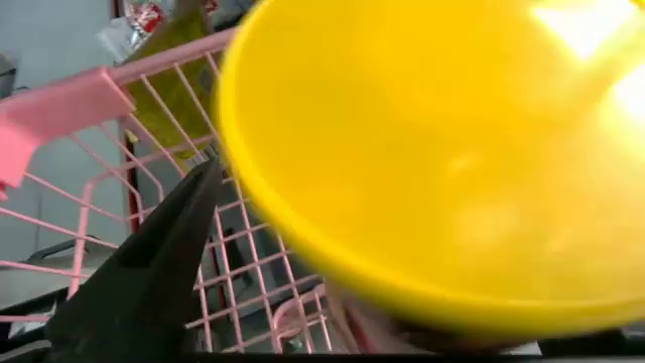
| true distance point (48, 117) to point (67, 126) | 0.011 meters |
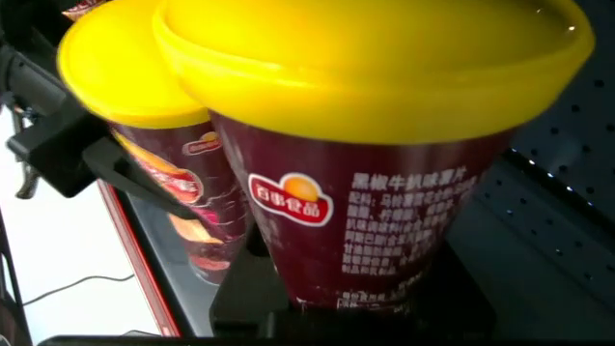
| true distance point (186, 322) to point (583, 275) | 0.306 meters |
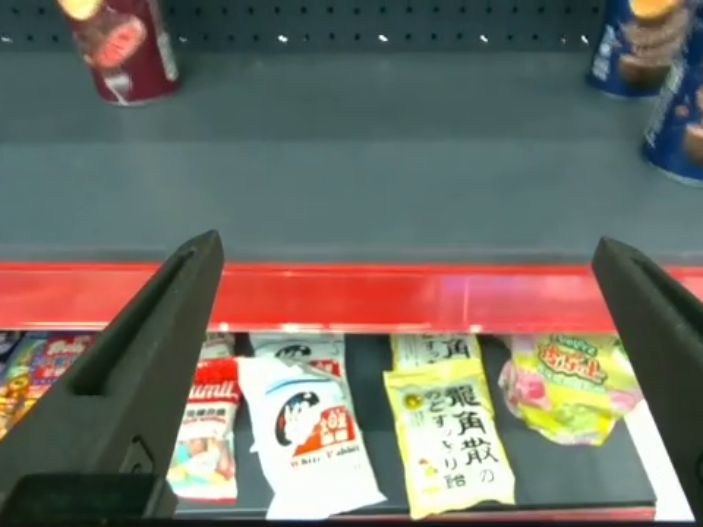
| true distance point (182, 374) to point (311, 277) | 0.128 meters |
